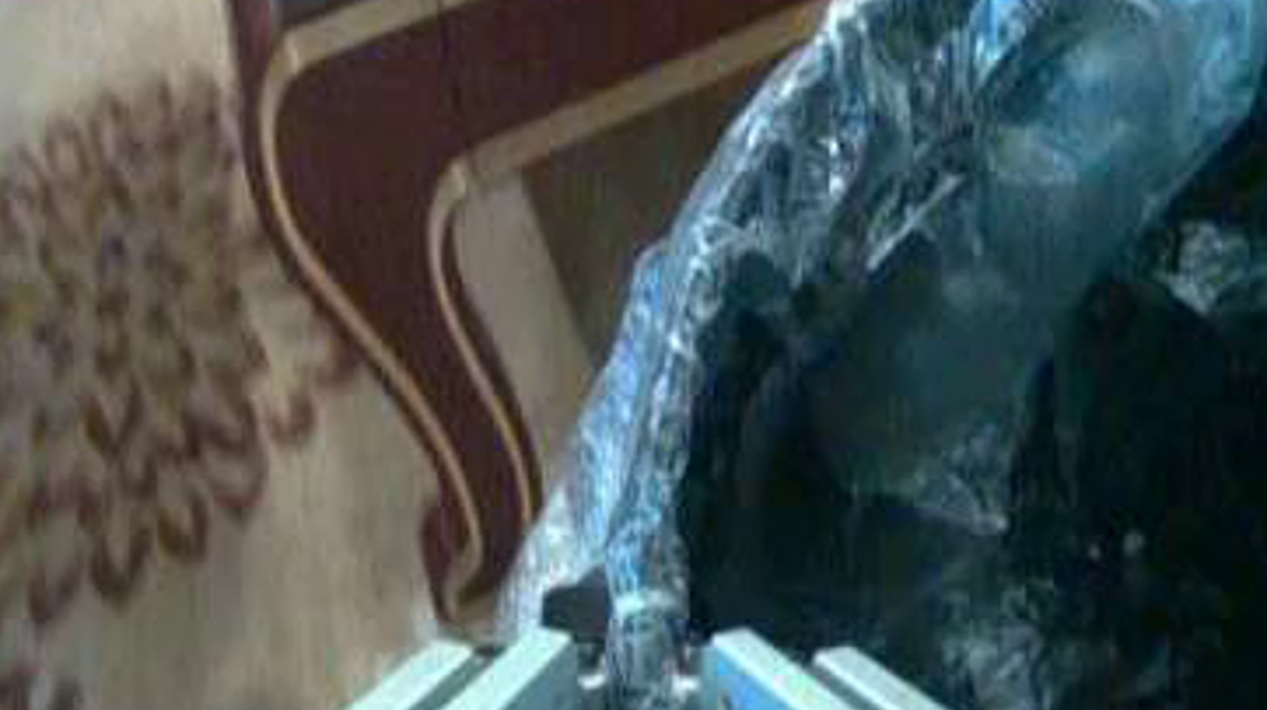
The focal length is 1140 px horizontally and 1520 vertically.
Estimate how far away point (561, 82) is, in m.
0.669
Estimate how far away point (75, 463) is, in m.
1.049
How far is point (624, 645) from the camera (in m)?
0.178
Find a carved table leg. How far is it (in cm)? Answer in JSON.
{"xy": [351, 131], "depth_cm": 64.2}
